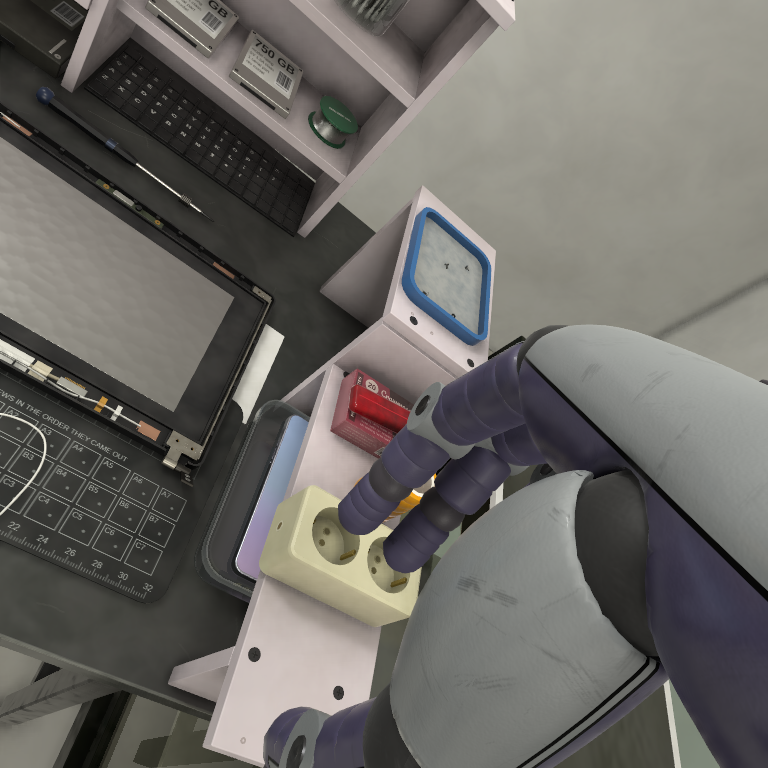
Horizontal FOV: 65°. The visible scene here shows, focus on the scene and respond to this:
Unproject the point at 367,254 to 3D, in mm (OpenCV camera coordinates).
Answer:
(-18, -145, 670)

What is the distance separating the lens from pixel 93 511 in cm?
44.1

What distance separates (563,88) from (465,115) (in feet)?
0.849

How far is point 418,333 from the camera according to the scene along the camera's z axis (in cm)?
48.9

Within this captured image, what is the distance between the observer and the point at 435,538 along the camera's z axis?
19.6 centimetres

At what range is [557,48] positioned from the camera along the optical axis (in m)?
1.482

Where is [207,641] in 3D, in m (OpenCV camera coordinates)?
(-0.134, 0.195, 0.454)

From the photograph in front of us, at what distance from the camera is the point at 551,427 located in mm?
106

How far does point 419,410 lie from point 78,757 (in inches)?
39.81

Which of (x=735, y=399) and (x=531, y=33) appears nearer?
(x=735, y=399)

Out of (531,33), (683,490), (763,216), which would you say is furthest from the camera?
(763,216)

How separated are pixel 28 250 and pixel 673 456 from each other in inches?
21.73

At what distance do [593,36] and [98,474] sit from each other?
1530mm

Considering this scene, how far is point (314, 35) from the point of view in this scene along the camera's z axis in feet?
2.238

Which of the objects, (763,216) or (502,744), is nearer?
(502,744)

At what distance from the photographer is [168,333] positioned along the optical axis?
0.551 meters

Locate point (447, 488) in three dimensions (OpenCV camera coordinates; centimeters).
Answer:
(2.0, 3.4, 19.3)

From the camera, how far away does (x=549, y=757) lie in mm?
84

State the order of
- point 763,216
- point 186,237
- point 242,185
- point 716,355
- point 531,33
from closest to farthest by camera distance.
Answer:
point 186,237 < point 242,185 < point 531,33 < point 763,216 < point 716,355

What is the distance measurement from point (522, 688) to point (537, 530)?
0.021 metres

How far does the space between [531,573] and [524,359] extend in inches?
2.36

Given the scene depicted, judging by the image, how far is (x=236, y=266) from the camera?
65.2 cm

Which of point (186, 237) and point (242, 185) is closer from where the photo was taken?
point (186, 237)
